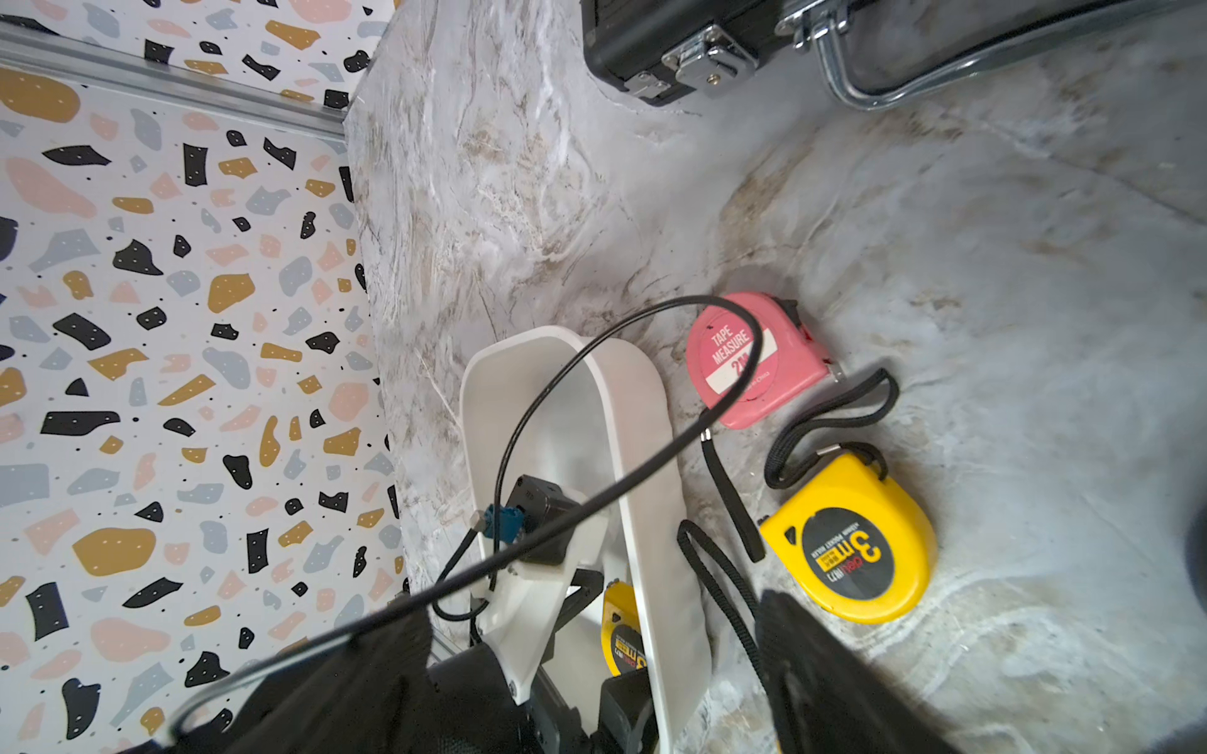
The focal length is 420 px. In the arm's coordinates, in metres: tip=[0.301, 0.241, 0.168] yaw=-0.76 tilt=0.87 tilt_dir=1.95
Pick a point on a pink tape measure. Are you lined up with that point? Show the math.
Pink tape measure: at (789, 364)
Spot straight below the gripper: (819, 471)
Offset right in the picture ≈ -0.017 m
Offset up in the picture ≈ 0.042 m
Picture right, in the arm's axes = (cos(yaw), sin(yaw)) = (cos(-0.76), sin(-0.76)) = (0.725, -0.689)
Picture up, in the arm's axes = (-sin(yaw), cos(yaw)) = (0.689, 0.725)
Move = offset right × picture right + offset up × picture up = -0.017 × (0.725, -0.689) + 0.042 × (0.689, 0.725) = (0.017, 0.042) m
Goal = tip + move = (0.301, 0.241) + (0.017, 0.042) = (0.318, 0.283) m
Length of the move = √(0.017² + 0.042²) = 0.045 m
Lined up (within 0.02 m)? 0.045 ≥ 0.02, so no
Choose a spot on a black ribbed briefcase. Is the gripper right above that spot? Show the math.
Black ribbed briefcase: at (659, 39)
Spot straight below the gripper: (819, 471)
Offset right in the picture ≈ -0.062 m
Offset up in the picture ≈ 0.170 m
Picture right, in the arm's axes = (cos(yaw), sin(yaw)) = (cos(-0.76), sin(-0.76)) = (0.725, -0.689)
Picture up, in the arm's axes = (-sin(yaw), cos(yaw)) = (0.689, 0.725)
Move = offset right × picture right + offset up × picture up = -0.062 × (0.725, -0.689) + 0.170 × (0.689, 0.725) = (0.072, 0.166) m
Goal = tip + move = (0.301, 0.241) + (0.072, 0.166) = (0.373, 0.407) m
Length of the move = √(0.072² + 0.166²) = 0.181 m
Lined up (within 0.02 m)? 0.181 ≥ 0.02, so no
